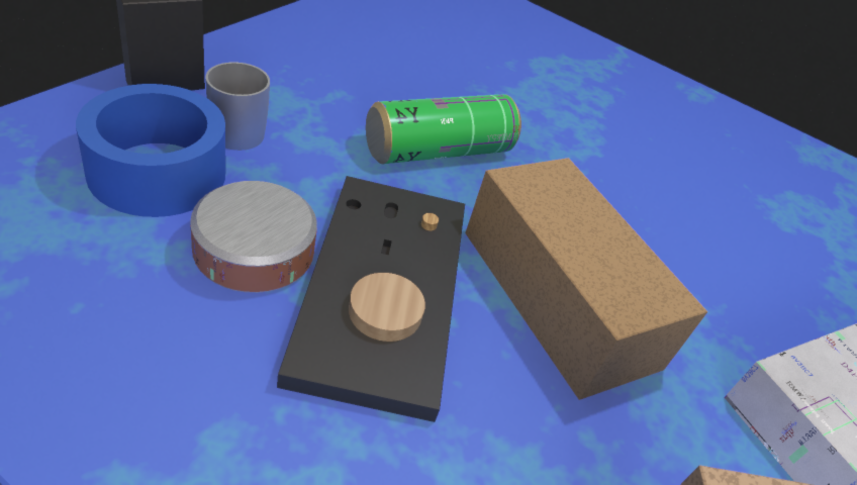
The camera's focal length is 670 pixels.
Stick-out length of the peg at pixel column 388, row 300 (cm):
1.2 centimetres
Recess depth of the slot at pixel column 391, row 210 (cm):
0.5 centimetres
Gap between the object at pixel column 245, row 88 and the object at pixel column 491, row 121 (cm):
8.4 centimetres
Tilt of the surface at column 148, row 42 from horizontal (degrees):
90 deg
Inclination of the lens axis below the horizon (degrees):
43 deg
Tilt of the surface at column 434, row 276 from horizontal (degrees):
0 deg
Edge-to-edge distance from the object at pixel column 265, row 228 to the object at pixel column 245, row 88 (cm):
7.5 centimetres
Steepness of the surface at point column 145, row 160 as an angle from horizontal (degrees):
1 deg
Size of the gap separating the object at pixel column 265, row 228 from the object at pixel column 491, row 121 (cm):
9.9 centimetres
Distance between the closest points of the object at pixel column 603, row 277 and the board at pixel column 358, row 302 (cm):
0.5 centimetres
